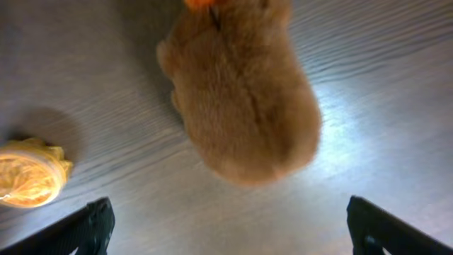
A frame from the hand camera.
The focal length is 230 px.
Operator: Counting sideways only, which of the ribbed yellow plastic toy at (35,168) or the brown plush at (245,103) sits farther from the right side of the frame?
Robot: The ribbed yellow plastic toy
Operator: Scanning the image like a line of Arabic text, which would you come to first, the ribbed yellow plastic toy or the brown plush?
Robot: The brown plush
